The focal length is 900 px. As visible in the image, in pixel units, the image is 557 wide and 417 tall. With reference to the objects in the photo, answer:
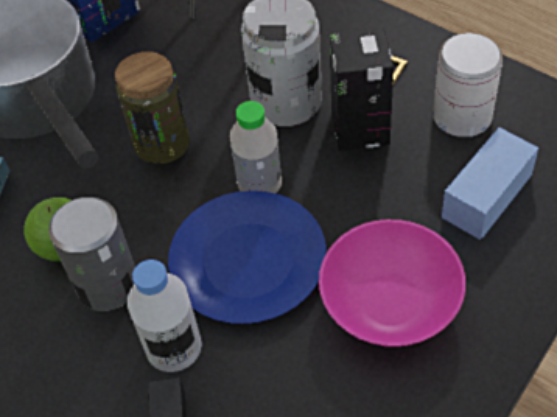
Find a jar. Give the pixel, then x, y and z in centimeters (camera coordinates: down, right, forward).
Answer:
(283, 56), at (-17.1, 0.6, 102.2)

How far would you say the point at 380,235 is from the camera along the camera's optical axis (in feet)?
3.232

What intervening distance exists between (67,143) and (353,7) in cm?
47.2

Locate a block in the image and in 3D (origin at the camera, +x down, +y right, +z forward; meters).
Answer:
(489, 182), at (-0.028, 0.234, 0.990)

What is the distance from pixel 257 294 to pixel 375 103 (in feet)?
0.844

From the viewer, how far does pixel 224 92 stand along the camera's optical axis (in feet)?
3.826

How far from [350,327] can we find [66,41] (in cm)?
56.8

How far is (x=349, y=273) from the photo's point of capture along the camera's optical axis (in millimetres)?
979

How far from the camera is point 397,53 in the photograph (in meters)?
1.189

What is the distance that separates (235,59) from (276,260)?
1.062 ft

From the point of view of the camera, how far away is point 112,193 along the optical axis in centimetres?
108.1

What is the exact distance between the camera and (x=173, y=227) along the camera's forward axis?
3.433 feet

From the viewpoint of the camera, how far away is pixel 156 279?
2.751 ft

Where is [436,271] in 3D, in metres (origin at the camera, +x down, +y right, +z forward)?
(0.068, 0.170, 0.968)

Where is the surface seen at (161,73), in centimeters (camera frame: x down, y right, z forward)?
(-14.9, -12.9, 101.1)

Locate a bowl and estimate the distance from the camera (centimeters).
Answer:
(392, 282), 97.9 centimeters

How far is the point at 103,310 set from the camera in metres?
0.982
